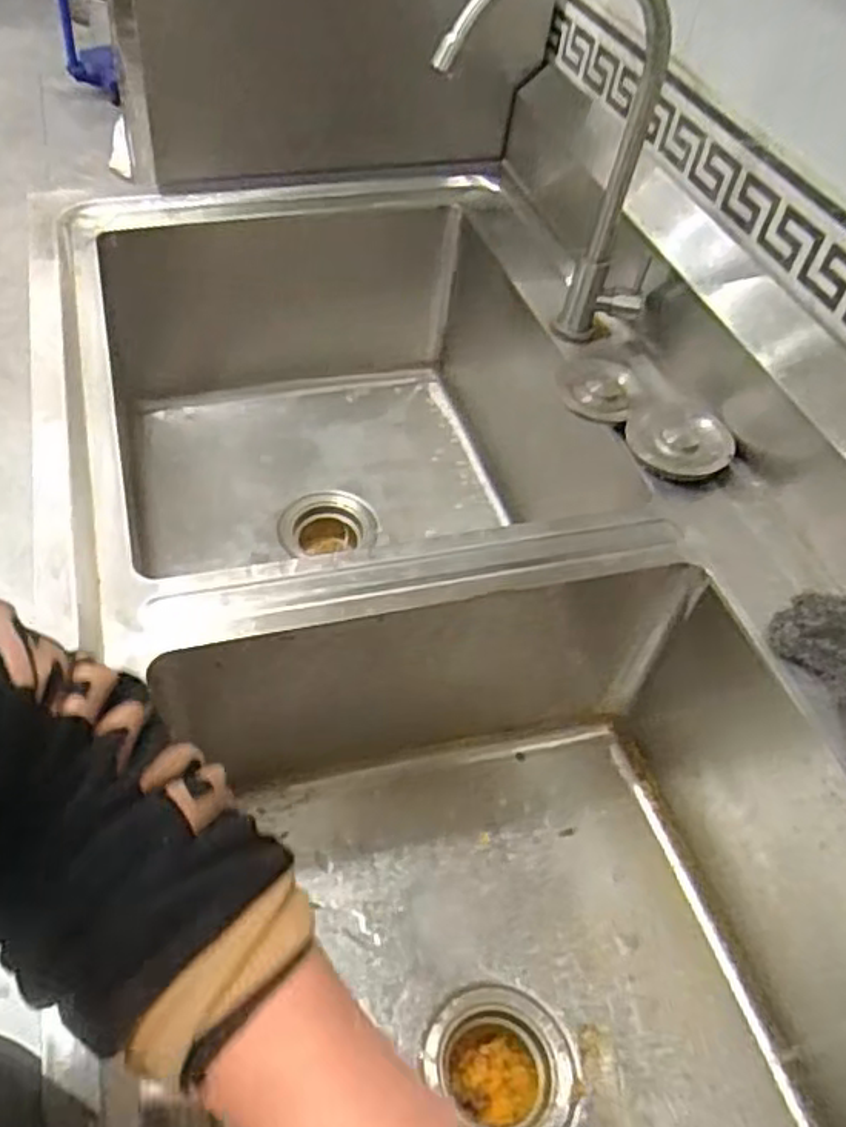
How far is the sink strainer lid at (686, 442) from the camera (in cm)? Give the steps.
Endpoints: (624, 441), (736, 441)
True size ≈ 9.1 cm
Size in the image = 736 - 624 = 112 px
Focal length ≈ 870 px
Distance = focal length × true size / size in the image = 870 × 9.1 / 112 = 70.7 cm
